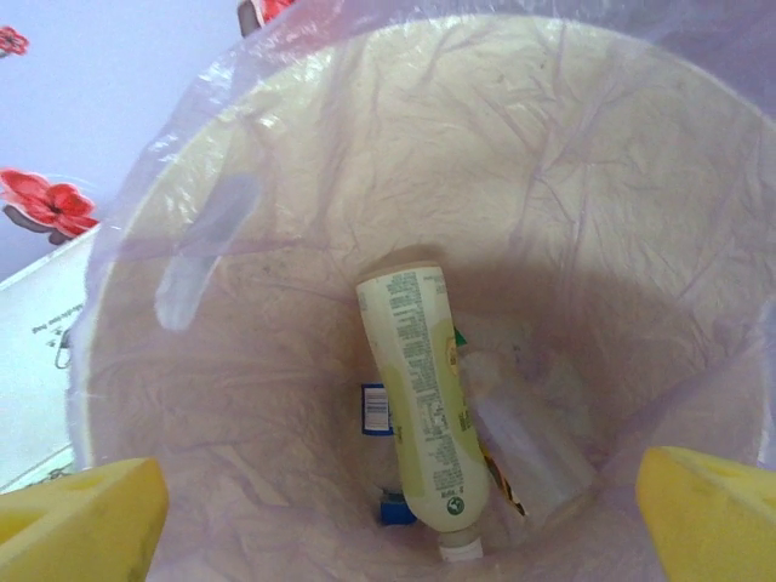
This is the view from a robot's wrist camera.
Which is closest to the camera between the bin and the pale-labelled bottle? The bin.
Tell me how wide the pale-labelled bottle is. 2.1 in.
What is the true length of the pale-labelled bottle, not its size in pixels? 7.9 in.
